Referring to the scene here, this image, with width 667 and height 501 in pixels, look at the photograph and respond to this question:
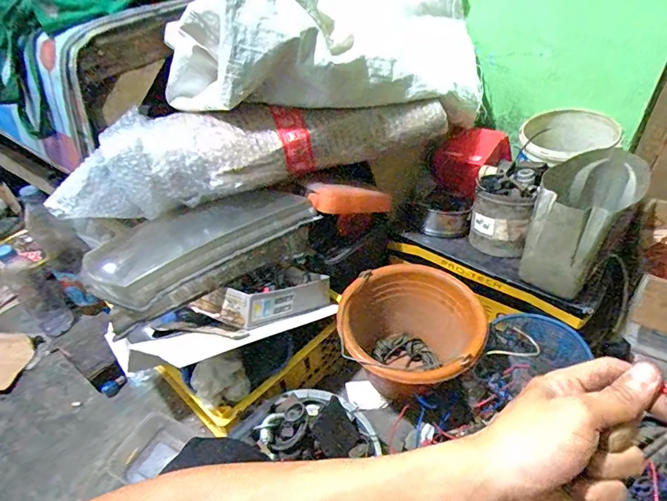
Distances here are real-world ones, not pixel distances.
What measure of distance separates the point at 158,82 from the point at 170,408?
611 millimetres

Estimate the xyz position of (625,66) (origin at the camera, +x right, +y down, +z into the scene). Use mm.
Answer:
(575, -363, 854)

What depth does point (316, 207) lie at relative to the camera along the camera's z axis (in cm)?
74.8

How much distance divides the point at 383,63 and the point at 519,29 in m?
0.43

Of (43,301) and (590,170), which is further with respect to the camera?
(43,301)

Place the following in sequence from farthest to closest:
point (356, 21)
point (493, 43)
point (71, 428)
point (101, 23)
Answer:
1. point (493, 43)
2. point (356, 21)
3. point (71, 428)
4. point (101, 23)

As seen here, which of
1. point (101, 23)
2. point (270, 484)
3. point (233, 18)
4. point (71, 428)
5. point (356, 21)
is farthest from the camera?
point (356, 21)

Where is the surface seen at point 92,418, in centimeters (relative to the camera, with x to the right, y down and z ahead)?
(-44.2, 30.8, 79.4)

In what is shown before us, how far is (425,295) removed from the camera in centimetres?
86.1

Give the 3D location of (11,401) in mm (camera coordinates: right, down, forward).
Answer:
(-620, 290, 834)

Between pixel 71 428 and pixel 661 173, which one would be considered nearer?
pixel 71 428

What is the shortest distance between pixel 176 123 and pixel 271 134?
0.15 m

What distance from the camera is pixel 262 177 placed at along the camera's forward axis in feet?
2.35

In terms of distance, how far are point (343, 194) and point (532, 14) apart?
57.7cm

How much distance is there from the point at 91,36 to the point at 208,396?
1.871 feet

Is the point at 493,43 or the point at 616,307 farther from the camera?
the point at 493,43

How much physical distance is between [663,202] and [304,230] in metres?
0.77

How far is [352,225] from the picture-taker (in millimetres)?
845

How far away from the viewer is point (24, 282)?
2.923 feet

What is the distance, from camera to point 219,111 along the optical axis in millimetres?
698

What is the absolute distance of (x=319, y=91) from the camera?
72.1cm

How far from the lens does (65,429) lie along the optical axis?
782 millimetres

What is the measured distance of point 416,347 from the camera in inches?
33.04
